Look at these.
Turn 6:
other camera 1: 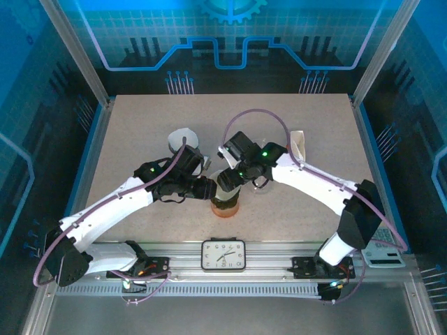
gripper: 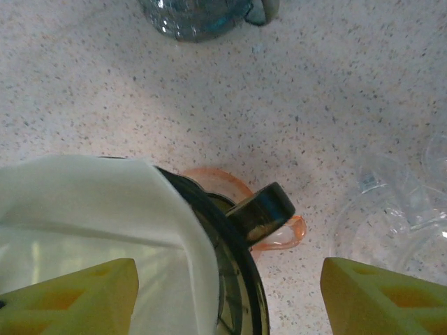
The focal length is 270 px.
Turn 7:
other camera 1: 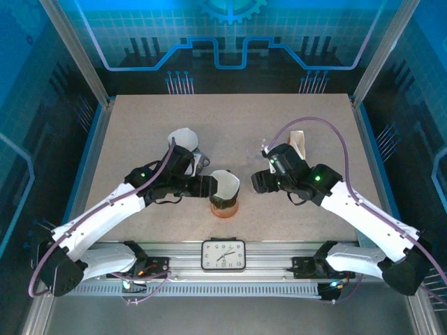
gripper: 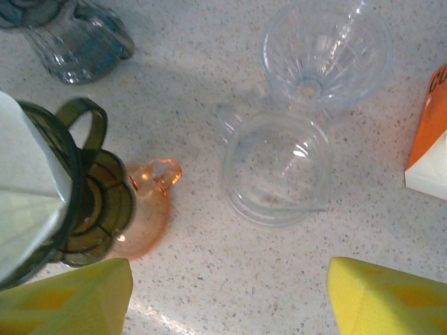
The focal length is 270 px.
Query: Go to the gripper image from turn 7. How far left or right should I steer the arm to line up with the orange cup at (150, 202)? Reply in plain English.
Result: 8.3 cm to the left to line up with the orange cup at (150, 202).
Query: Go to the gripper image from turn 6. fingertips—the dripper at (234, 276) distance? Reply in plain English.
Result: Approximately 0.7 cm.
